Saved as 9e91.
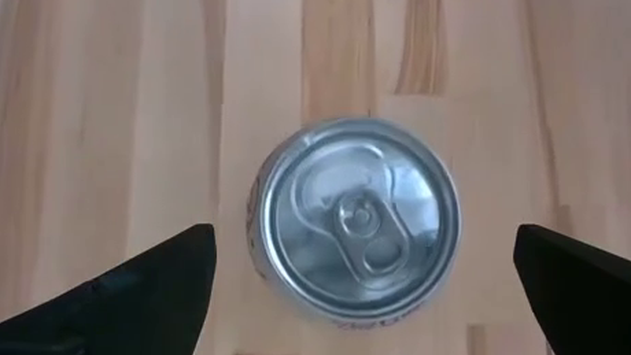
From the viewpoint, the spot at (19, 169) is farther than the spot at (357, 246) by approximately 12 centimetres.
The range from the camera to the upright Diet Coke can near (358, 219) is 12 centimetres.
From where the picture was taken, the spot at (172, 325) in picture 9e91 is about 8 centimetres away.
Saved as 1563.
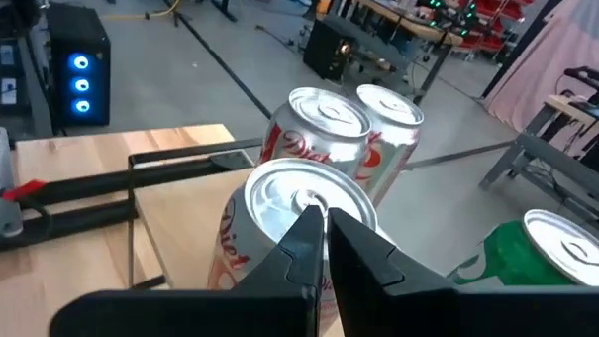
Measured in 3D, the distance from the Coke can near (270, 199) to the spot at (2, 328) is 32 centimetres.
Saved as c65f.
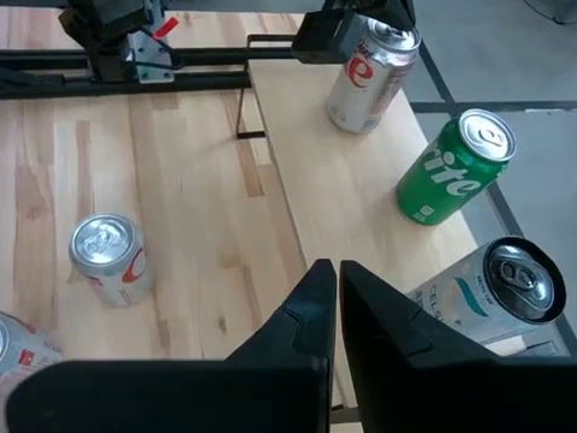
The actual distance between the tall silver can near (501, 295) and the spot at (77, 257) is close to 34 centimetres.
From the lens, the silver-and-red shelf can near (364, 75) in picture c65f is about 38 centimetres away.
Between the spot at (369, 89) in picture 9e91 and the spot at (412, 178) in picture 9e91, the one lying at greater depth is the spot at (369, 89) in picture 9e91.
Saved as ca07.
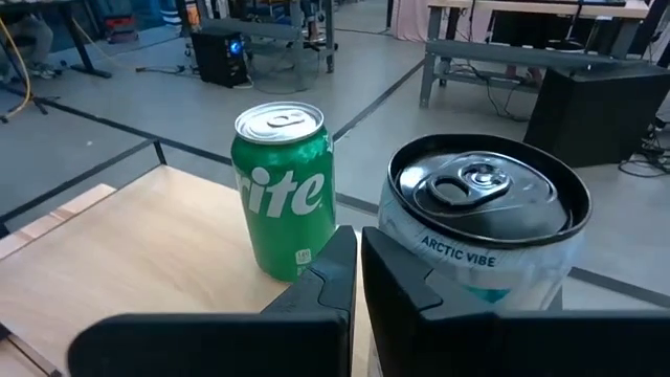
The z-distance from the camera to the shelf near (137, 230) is 31 centimetres.
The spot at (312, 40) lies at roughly 341 centimetres from the camera.
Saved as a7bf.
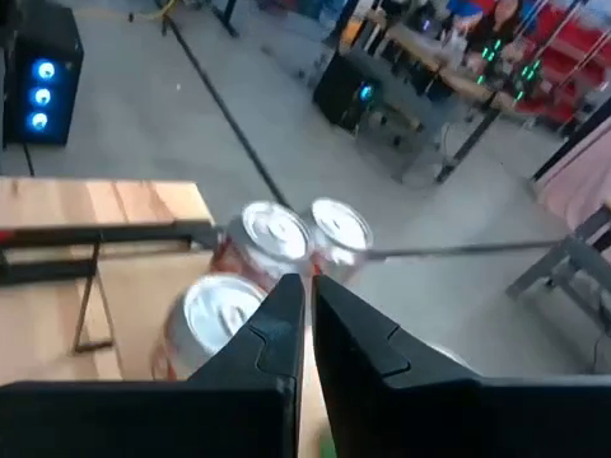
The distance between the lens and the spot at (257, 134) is 272 centimetres.
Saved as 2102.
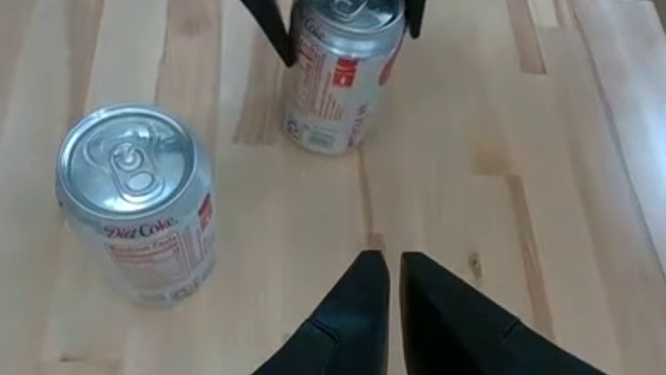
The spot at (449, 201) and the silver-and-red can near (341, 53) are 15 centimetres apart.
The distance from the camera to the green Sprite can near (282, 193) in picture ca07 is 20 centimetres.
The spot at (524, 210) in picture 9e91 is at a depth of 24 centimetres.
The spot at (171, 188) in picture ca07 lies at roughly 36 centimetres from the camera.
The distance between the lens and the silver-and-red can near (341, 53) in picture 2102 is 29 centimetres.
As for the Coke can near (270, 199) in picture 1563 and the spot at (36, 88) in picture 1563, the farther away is the spot at (36, 88) in picture 1563.
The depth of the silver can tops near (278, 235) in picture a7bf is 29 centimetres.
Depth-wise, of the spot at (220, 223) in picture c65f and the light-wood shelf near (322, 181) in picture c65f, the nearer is the light-wood shelf near (322, 181) in picture c65f.
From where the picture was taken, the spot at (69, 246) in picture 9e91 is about 23 centimetres away.
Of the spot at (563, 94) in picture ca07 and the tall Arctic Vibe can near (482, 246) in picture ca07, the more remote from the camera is the spot at (563, 94) in picture ca07.
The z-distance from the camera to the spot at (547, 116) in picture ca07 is 190 centimetres.
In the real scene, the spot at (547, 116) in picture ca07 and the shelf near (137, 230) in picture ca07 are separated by 215 centimetres, point to point.
